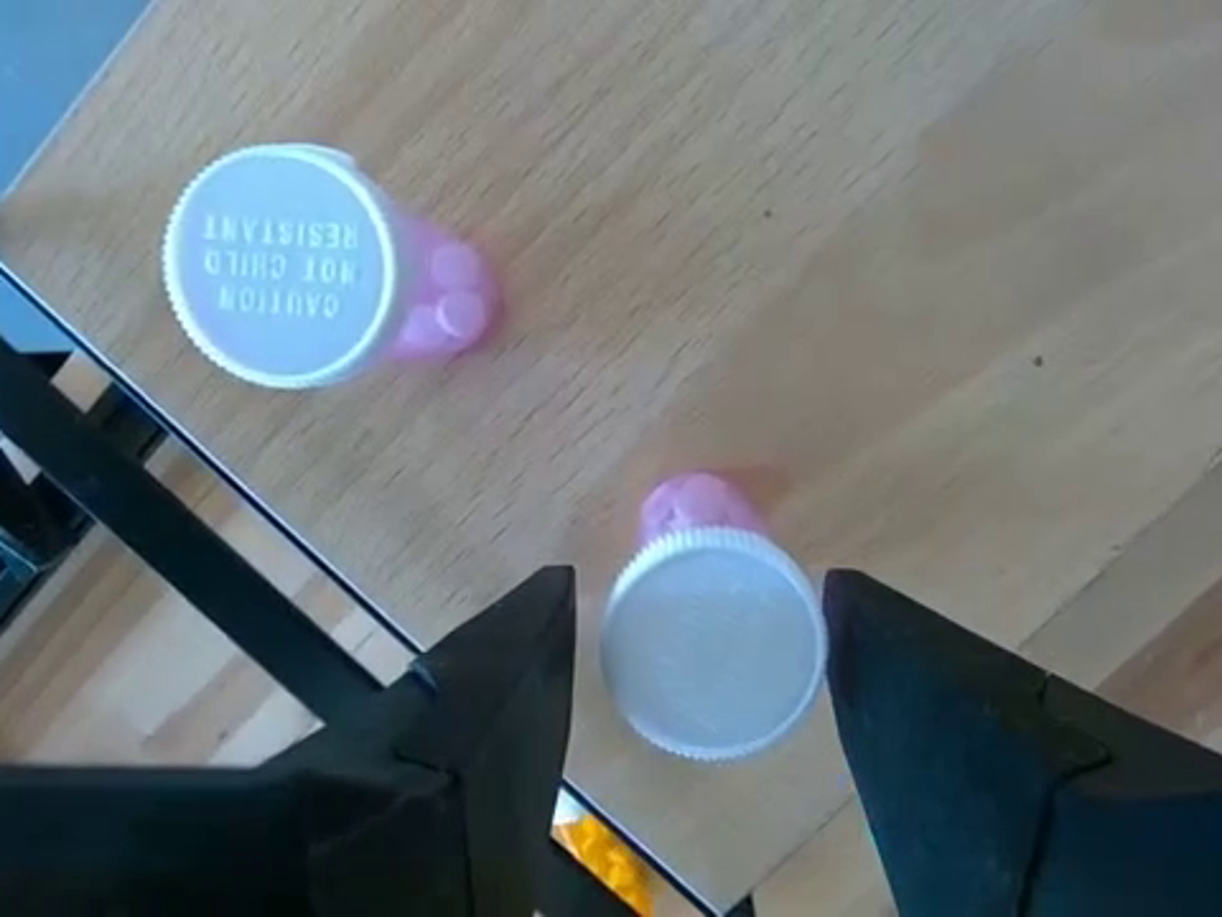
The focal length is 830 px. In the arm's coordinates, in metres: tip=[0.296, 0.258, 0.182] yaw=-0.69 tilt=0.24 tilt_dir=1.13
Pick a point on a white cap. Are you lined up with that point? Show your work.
White cap: at (716, 625)
Going straight down, the gripper lands at: (715, 609)
Error right in the image ≈ 0.000 m
Error up in the image ≈ 0.004 m
Image right, in the arm's axes = (cos(yaw), sin(yaw)) = (cos(-0.69), sin(-0.69)) = (0.771, -0.637)
Image up, in the arm's axes = (-sin(yaw), cos(yaw)) = (0.637, 0.771)
Move = error right × image right + error up × image up = 0.000 × (0.771, -0.637) + 0.004 × (0.637, 0.771) = (0.003, 0.003) m
New position = tip + move = (0.296, 0.258) + (0.003, 0.003) = (0.299, 0.261) m
Distance to move = √(0.003² + 0.003²) = 0.004 m
Lined up (within 0.02 m)? 0.004 < 0.02, so yes
